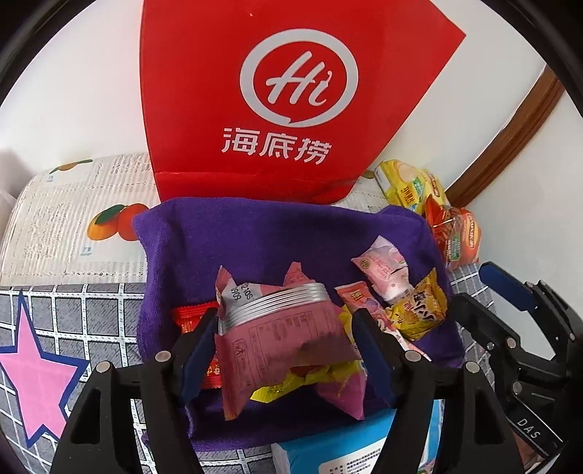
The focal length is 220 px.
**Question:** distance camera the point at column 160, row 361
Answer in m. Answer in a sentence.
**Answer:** From where the picture was taken, the point at column 160, row 361 is about 0.067 m away.

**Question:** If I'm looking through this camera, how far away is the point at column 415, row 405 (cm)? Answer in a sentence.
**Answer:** From where the picture was taken, the point at column 415, row 405 is about 4.9 cm away.

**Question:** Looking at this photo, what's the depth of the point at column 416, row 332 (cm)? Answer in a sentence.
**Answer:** The z-distance from the camera to the point at column 416, row 332 is 18.9 cm.

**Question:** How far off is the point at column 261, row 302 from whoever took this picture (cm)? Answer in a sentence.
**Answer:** The point at column 261, row 302 appears at a camera distance of 10.5 cm.

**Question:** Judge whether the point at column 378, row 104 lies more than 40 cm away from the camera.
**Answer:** No.

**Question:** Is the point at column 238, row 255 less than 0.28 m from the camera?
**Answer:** Yes.

